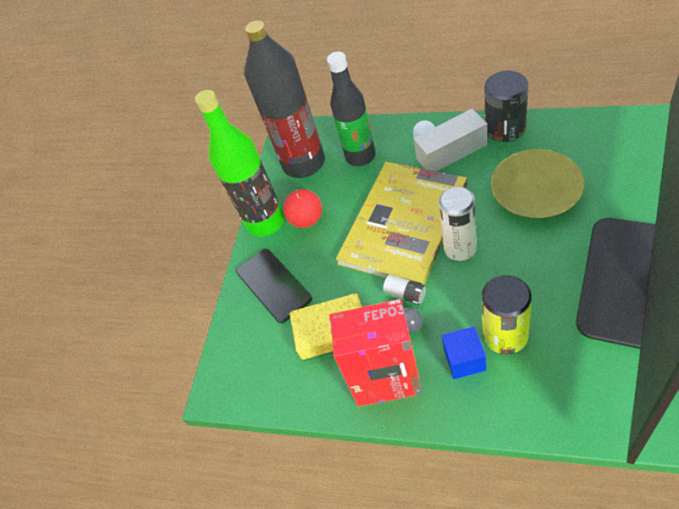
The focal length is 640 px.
Estimate depth: the box located at <375, 352>. Roughly is fine. Reply in plain English. The estimated depth of the box located at <375, 352> from the camera is 805 millimetres.
Q: distance between the book located at <399, 224> and the battery located at <404, 289>? Roughly is fine. Reply in plain English. The segment joining the book located at <399, 224> and the battery located at <404, 289> has a length of 141 millimetres.
Estimate how far from the lens the spot at pixel <322, 341> is. Roughly is fine. Reply in plain English. The spot at pixel <322, 341> sits 970 millimetres from the camera.
Depth reading at the phone located at <273, 285>? Roughly is fine. Reply in plain English. Looking through the camera, the phone located at <273, 285> is about 1083 millimetres away.
If you stretched a string from the phone located at <273, 285> straight to the box located at <375, 352>, how long would it be? Roughly is fine. Reply in plain English. A straight line from the phone located at <273, 285> to the box located at <375, 352> would be 327 millimetres long.
